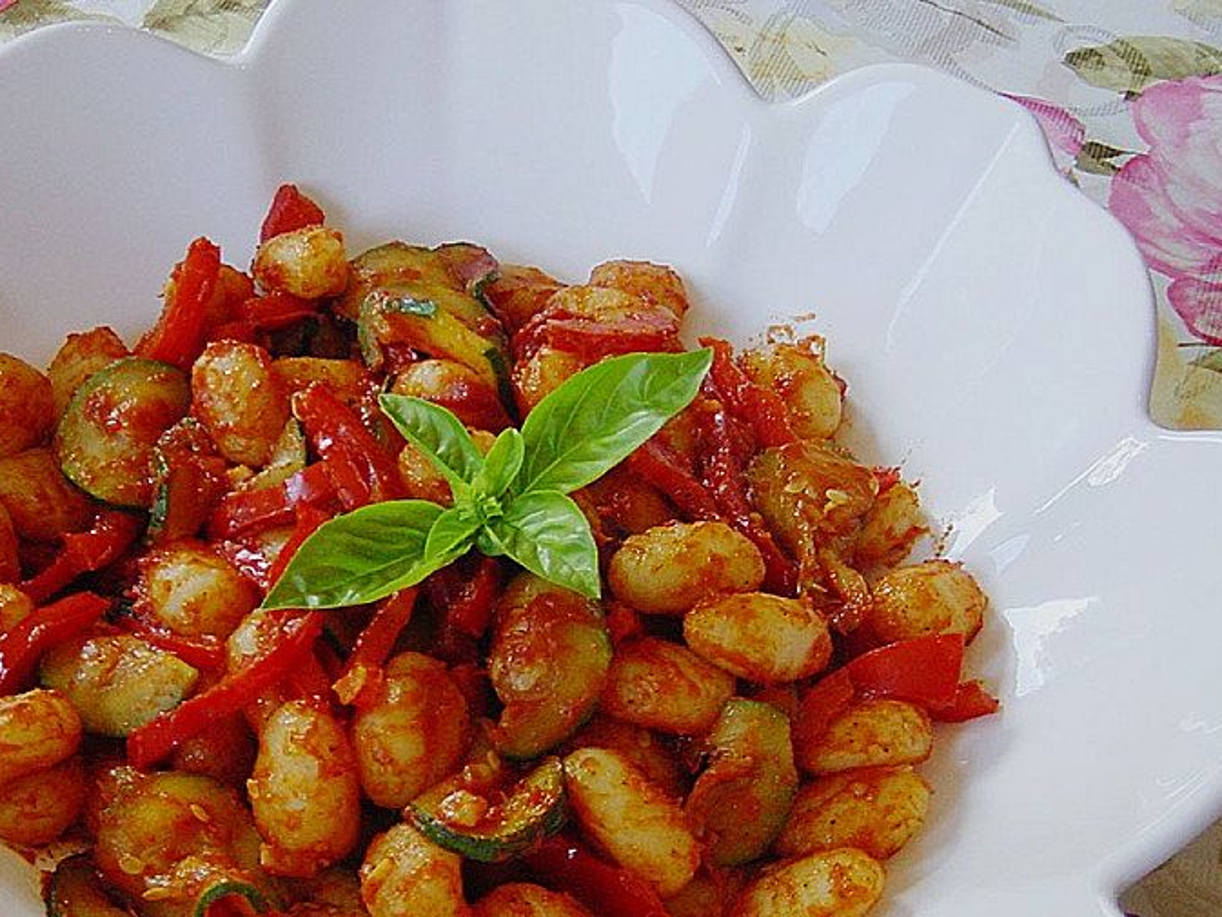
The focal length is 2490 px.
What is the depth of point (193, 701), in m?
0.46
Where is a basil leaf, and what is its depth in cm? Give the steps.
Position in the image: (605, 416)
Edges: (514, 482), (707, 349)
Span in the image = sqrt((707 - 514)**2 + (482 - 349)**2) = 234 px
True span ~ 4.3 cm
Distance from the camera = focal length * true span / span in the image = 2490 * 4.3 / 234 = 45.8 cm
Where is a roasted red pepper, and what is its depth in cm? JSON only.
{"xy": [616, 897], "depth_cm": 44.7}
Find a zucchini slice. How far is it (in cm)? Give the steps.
Position in the image: (180, 850)
Edges: (108, 805), (271, 907)
Span in the image = sqrt((271 - 108)**2 + (907 - 805)**2) = 192 px
True span ~ 3.5 cm
Distance from the camera = focal length * true span / span in the image = 2490 * 3.5 / 192 = 45.4 cm
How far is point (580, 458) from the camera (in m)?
0.46
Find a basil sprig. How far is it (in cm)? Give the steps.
Position in the image: (496, 487)
Edges: (264, 607), (710, 364)
Span in the image = sqrt((710 - 264)**2 + (607 - 364)**2) = 508 px
True span ~ 9.3 cm
Distance from the camera = focal length * true span / span in the image = 2490 * 9.3 / 508 = 45.6 cm
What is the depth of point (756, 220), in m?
0.54
